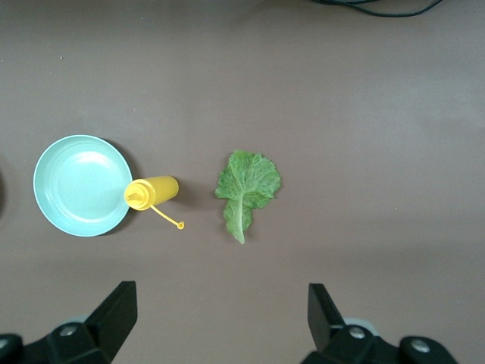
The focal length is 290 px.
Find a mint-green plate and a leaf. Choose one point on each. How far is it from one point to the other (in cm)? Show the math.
Mint-green plate: pixel (81, 174), depth ≈ 58.5 cm
Leaf: pixel (250, 181), depth ≈ 55.3 cm
Difference across the image ≈ 33.9 cm
Depth difference = 58.5 − 55.3 = 3.2 cm
Distance = √(difference across the image² + depth difference²) = √(33.9² + 3.2²) = 34.1 cm
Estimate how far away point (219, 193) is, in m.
0.56
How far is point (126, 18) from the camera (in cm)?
55.9
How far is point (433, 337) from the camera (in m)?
0.57
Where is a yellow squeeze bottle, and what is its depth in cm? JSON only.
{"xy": [147, 192], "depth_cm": 43.5}
